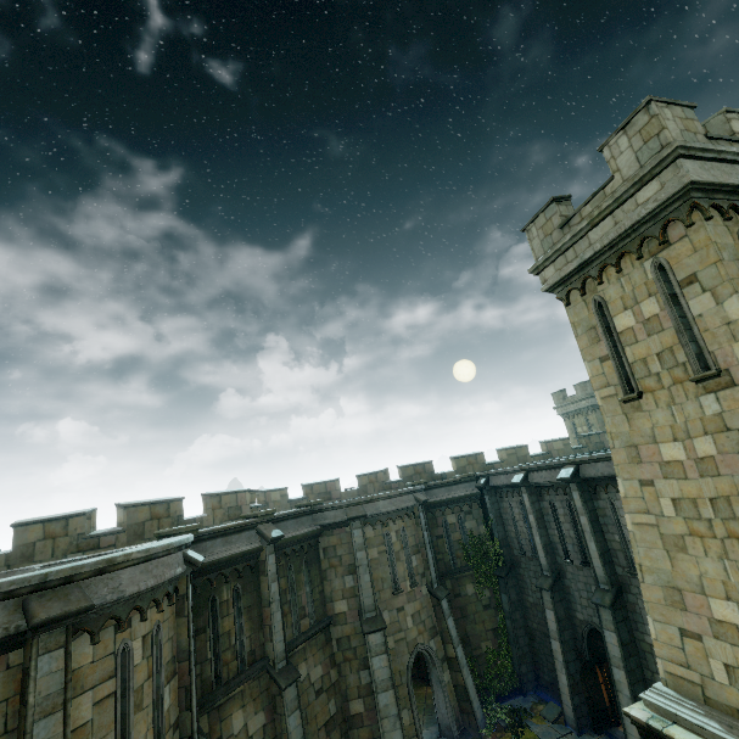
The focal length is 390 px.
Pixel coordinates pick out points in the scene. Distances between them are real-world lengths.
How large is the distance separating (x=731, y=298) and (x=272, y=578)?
14.9 m

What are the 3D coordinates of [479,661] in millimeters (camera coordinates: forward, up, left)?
(18982, -14359, -5356)

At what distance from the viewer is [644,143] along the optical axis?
25.9 feet

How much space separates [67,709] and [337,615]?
11643 millimetres

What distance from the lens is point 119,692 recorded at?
737 centimetres

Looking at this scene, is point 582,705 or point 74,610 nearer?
point 74,610

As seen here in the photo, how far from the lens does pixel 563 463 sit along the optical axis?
16178mm

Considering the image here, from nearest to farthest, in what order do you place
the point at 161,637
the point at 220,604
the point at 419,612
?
1. the point at 161,637
2. the point at 220,604
3. the point at 419,612

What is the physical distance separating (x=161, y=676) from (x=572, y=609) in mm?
15963

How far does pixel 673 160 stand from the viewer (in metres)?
7.34

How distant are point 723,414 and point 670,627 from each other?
464 centimetres

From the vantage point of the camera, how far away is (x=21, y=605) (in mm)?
6306

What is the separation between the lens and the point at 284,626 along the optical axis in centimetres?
1365

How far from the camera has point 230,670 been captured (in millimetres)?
11986

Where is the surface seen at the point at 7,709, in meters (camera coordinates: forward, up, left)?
(6.00, -5.32, 5.65)

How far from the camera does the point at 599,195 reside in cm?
894

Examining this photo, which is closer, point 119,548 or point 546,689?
point 119,548

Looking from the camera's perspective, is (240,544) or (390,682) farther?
(390,682)

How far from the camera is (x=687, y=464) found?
25.4ft

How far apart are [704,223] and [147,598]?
13.6m

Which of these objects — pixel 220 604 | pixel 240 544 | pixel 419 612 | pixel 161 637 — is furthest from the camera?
pixel 419 612

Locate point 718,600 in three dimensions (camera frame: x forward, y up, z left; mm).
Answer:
(7224, -4308, -6479)

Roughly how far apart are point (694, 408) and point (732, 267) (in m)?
2.67
